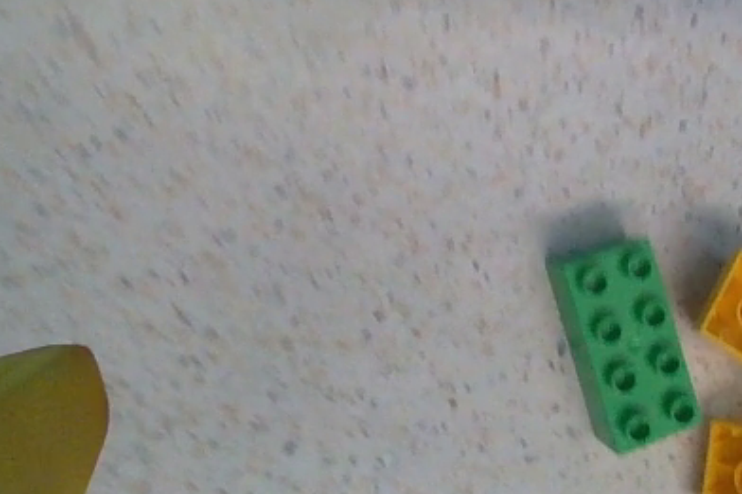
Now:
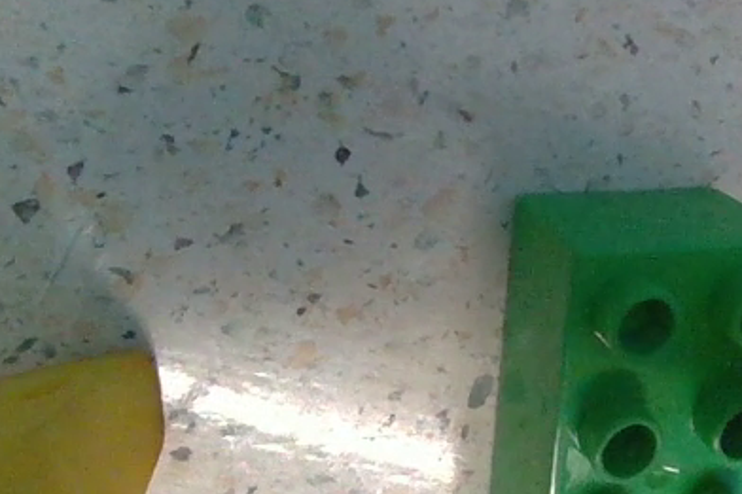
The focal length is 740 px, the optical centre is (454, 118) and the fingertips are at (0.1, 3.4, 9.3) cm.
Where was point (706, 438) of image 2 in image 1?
[640, 321]
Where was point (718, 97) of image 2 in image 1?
[611, 198]
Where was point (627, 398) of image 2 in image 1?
[606, 315]
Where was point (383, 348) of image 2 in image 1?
[516, 338]
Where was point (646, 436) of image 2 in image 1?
[617, 326]
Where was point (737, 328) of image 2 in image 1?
[632, 275]
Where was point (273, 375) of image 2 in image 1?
[478, 360]
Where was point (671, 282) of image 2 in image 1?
[602, 266]
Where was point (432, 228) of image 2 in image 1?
[517, 283]
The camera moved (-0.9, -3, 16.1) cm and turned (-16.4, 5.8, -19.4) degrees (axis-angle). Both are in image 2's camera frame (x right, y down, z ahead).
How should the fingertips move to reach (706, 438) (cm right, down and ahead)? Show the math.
Match in image 1: (640, 321)
Lens distortion: small
With the camera's turn undone = (640, 321) rotated by (16.4, -5.8, 19.4) degrees = (518, 141)
Disparity in y = 141 - 438 = -297 px
Pixels from centre = 141 - 118 = 23 px
Depth = (focal length × move down - pixels from centre × move ahead) / disparity = (740 × (-3) - 23 × 16.1) / (-297) = (-2220 - 370.3) / (-297) = -2590.3 / (-297) = 8.7 cm
Right of the camera = (x - centre x) × depth / focal length = (706 - 454) × 8.7 / 740 = 3.0 cm
Down from the camera = (y - centre y) × depth / focal length = (438 - 118) × 8.7 / 740 = 3.8 cm
From the fingertips = (right, down, depth) - fingertips = (3.0, 3.8, 8.7) - (0.1, 3.4, 9.3) = (2.9, 0.4, -0.6) cm
Would closing now pinch that exact spot? maybe
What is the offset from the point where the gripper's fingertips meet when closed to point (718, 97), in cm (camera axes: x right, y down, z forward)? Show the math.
Match in image 1: (611, 198)
Lens distortion: small
With the camera's turn undone = (611, 198) rotated by (16.4, -5.8, 19.4) degrees = (536, 24)
Disparity in x = 536 - 718 = -182 px
Pixels from centre = 536 - 454 = 82 px
Depth = (focal length × move right - pixels from centre × move ahead) / disparity = (740 × (-0.9) - 82 × 16.1) / (-182) = (-666 - 1320.2) / (-182) = -1986.2 / (-182) = 10.9 cm
Right of the camera = (x - centre x) × depth / focal length = (718 - 454) × 10.9 / 740 = 3.9 cm
Down from the camera = (y - centre y) × depth / focal length = (97 - 118) × 10.9 / 740 = -0.3 cm
From the fingertips = (right, down, depth) - fingertips = (3.9, -0.3, 10.9) - (0.1, 3.4, 9.3) = (3.8, -3.7, 1.6) cm
Would closing now pinch that exact spot? no
